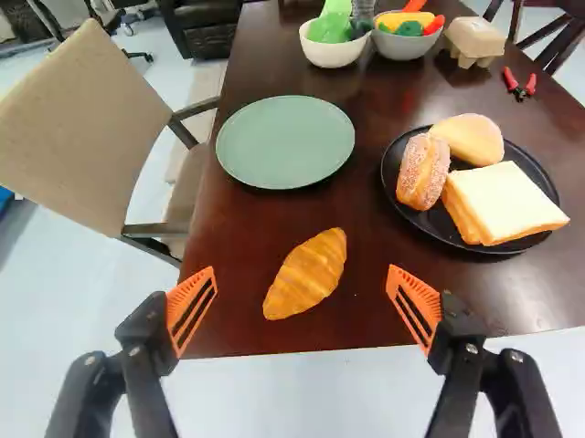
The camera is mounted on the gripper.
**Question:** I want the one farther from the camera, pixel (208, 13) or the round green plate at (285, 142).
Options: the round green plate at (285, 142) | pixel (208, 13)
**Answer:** pixel (208, 13)

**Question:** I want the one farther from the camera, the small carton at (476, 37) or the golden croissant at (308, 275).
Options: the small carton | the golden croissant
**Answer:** the small carton

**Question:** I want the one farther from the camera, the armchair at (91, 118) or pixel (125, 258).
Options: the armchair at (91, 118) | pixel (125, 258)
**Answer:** pixel (125, 258)

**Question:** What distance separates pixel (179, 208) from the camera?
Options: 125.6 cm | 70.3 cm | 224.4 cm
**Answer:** 70.3 cm

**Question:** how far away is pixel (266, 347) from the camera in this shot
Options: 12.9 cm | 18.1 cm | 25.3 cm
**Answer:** 25.3 cm

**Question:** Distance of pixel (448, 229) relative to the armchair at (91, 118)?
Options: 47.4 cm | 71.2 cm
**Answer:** 71.2 cm

